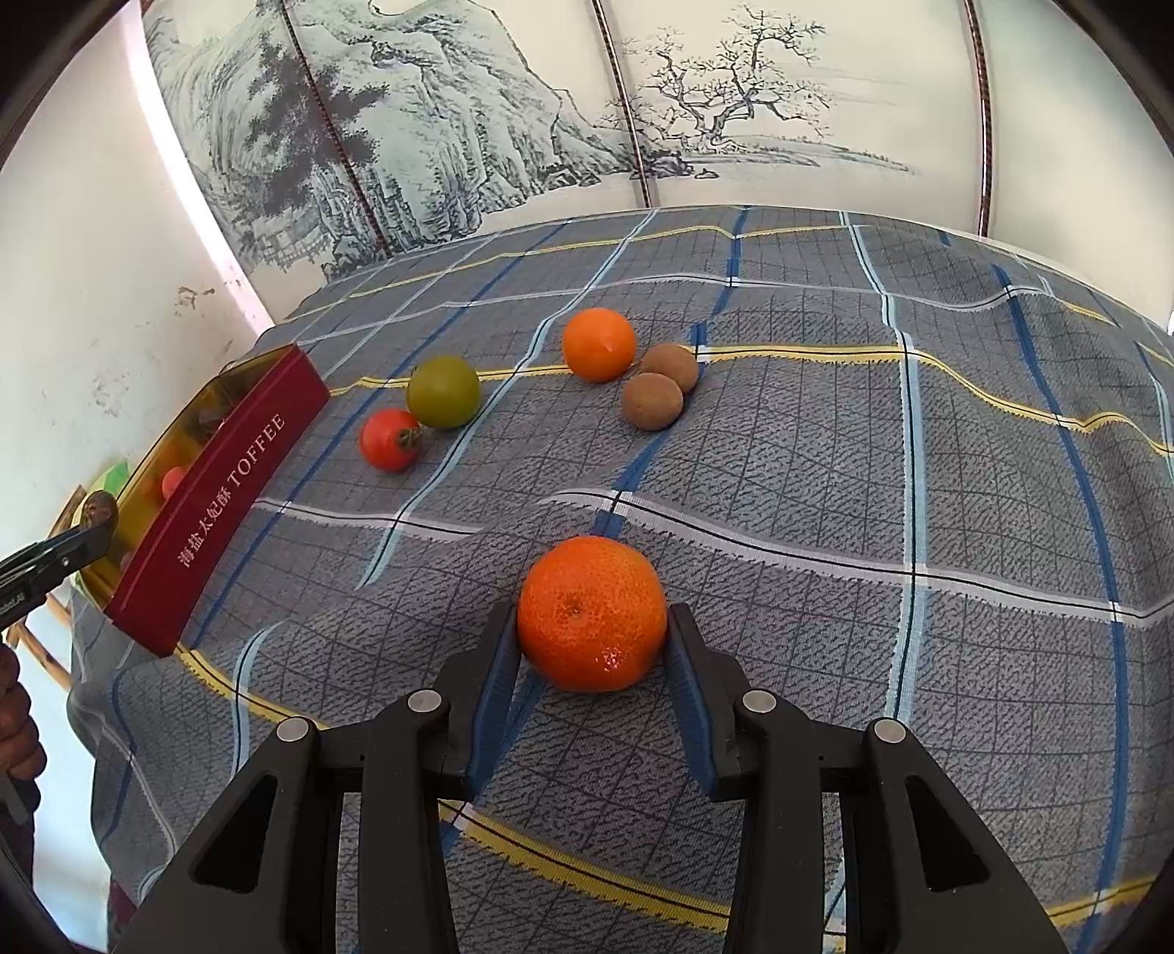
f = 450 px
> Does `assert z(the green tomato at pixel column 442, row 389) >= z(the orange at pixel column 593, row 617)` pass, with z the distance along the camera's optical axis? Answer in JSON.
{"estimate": "yes"}
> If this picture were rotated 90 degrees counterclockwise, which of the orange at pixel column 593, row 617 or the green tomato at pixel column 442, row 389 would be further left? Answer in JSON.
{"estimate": "the green tomato"}
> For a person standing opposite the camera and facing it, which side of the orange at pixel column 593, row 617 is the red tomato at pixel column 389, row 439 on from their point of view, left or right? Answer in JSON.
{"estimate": "right"}
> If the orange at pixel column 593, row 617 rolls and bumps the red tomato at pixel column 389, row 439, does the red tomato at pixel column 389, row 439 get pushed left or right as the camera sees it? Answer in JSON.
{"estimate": "left"}
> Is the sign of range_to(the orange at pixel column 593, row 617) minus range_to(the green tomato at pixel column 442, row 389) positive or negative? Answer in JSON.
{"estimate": "negative"}
